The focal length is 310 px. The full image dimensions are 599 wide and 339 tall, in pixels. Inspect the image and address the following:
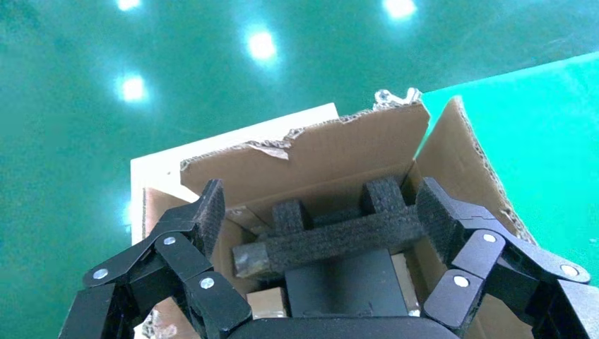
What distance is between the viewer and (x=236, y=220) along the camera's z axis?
15.93 inches

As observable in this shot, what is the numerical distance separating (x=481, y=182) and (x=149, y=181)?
47.4 centimetres

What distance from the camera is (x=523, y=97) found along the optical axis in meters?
0.460

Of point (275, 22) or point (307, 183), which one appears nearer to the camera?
point (307, 183)

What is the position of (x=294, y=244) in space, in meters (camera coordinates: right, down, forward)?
(-0.008, 0.095, 0.410)

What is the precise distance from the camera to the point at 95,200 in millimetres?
522

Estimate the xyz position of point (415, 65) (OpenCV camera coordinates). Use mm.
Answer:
(188, -176, 499)

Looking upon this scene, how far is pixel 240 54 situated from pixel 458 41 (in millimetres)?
373

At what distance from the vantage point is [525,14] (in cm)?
49.9

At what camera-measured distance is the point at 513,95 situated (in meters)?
0.462

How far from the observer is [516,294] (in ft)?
0.327

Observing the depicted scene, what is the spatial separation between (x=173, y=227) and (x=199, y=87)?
0.487 metres

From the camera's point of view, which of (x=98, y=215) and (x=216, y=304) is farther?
(x=98, y=215)

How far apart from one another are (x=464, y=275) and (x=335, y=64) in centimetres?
48.4

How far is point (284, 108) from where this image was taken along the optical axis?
514 mm

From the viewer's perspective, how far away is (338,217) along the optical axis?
1.491 feet

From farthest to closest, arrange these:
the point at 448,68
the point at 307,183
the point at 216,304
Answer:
1. the point at 448,68
2. the point at 307,183
3. the point at 216,304

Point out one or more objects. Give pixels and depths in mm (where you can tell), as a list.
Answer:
- foam block [331, 236]: 403 mm
- box [267, 302]: 404 mm
- carton [340, 151]
